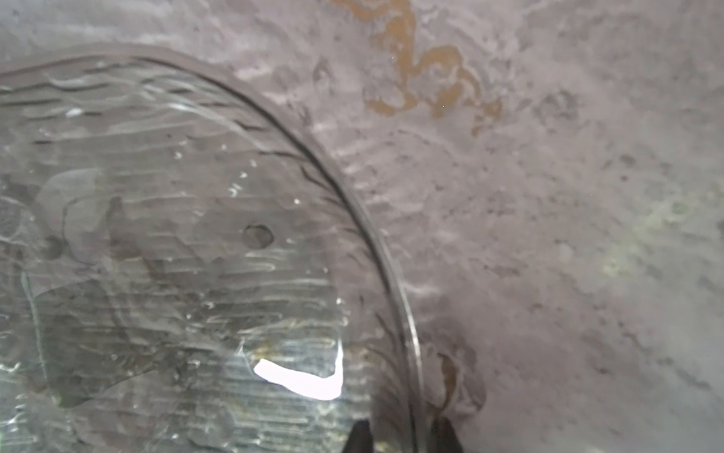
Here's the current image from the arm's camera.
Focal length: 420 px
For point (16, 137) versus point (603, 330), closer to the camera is point (603, 330).
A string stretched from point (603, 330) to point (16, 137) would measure 149 mm.
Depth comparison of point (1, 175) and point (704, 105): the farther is point (1, 175).
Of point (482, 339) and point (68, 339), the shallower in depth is point (482, 339).
